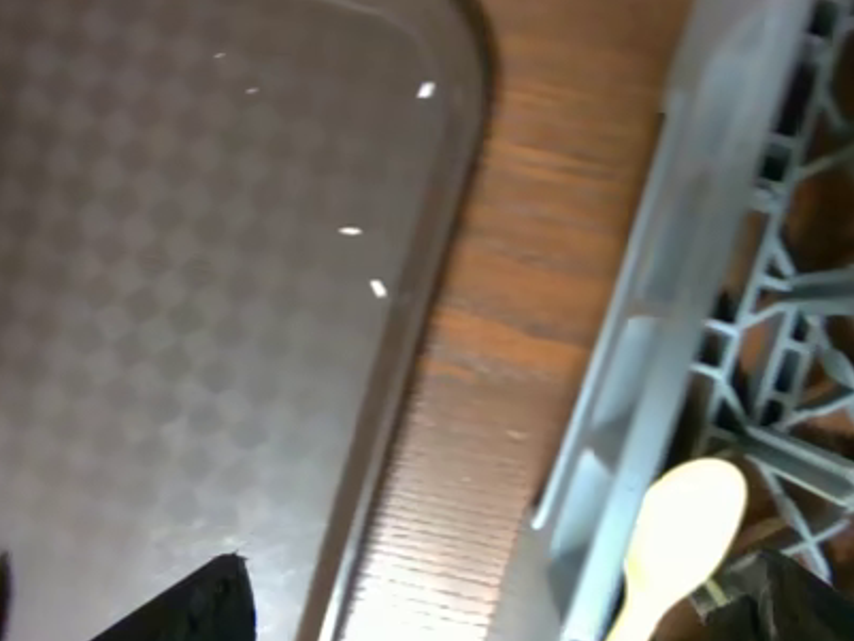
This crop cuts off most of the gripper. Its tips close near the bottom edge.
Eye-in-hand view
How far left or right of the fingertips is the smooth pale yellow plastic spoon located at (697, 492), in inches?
2.6 inches to the right

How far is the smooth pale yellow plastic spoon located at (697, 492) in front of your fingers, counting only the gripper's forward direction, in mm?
Approx. 108 millimetres

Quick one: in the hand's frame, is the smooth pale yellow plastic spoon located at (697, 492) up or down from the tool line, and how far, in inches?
2.2 inches down

